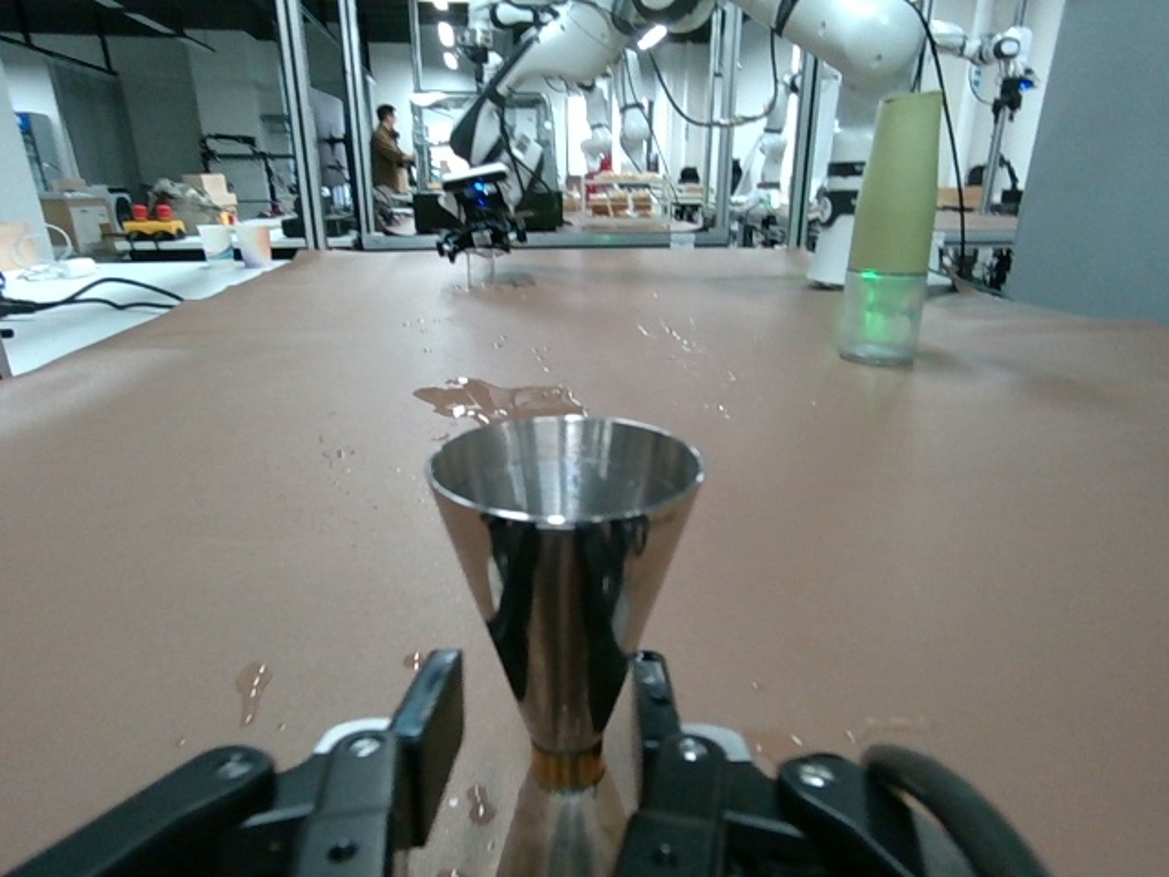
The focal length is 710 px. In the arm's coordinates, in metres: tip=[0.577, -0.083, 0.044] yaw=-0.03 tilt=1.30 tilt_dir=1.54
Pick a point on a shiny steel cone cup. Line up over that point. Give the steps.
Shiny steel cone cup: at (563, 574)
Going straight down, the gripper lands at: (545, 713)
Gap right in the image: about 0.007 m
Gap up in the image: about -0.027 m, ignoring height (the point only appears above the landing spot because of the viewpoint)
Image right, in the arm's axes = (cos(yaw), sin(yaw)) = (cos(-0.03), sin(-0.03)) = (1.000, -0.030)
Image up, in the arm's axes = (-sin(yaw), cos(yaw)) = (0.030, 1.000)
Move = gap right * image right + gap up * image up = 0.007 * (1.000, -0.030) + (-0.027) * (0.030, 1.000) = (0.006, -0.027) m
Goal = tip + move = (0.577, -0.083) + (0.006, -0.027) = (0.583, -0.110) m
Distance to move = sqrt(0.006^2 + (-0.027)^2) = 0.028 m
Lined up before moving (within 0.02 m)? 0.028 >= 0.02, so no
